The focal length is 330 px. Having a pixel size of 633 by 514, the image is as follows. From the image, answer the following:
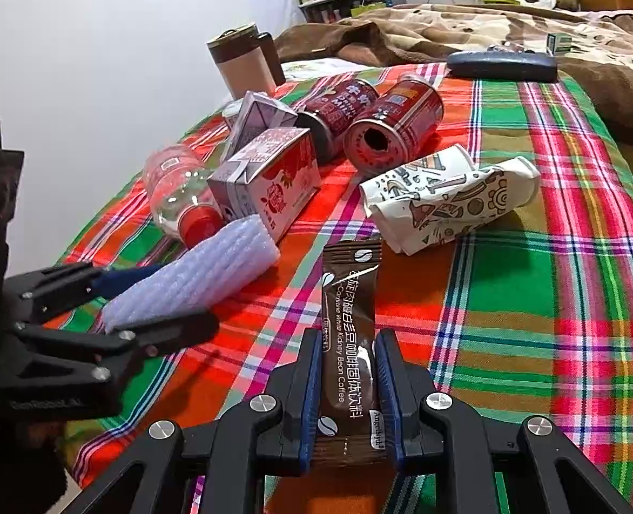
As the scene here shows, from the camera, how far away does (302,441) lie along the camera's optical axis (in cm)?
6.9

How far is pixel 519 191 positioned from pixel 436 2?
277.8 cm

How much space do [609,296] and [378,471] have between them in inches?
5.03

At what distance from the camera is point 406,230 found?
0.144 metres

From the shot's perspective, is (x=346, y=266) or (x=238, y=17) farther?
(x=238, y=17)

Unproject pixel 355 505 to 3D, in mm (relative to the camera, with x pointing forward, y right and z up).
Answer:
(92, 12, -87)

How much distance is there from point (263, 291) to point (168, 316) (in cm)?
5.9

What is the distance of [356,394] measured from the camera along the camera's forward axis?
0.103 meters

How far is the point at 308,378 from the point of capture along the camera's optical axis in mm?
91

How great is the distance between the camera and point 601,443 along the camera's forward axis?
72 millimetres

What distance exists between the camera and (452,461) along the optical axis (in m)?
0.055

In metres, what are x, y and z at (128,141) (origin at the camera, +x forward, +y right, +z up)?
(1.141, -0.775, 0.465)

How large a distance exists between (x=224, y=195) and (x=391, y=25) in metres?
1.010

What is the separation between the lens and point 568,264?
0.130 m

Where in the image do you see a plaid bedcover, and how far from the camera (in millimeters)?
(541, 277), 131 millimeters

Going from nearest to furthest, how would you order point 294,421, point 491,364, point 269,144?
point 294,421 < point 491,364 < point 269,144

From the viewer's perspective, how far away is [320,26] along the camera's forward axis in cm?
86.6

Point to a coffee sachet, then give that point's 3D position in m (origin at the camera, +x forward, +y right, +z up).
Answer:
[349,331], at (0.120, 0.012, -0.028)

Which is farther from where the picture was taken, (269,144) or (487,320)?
(269,144)
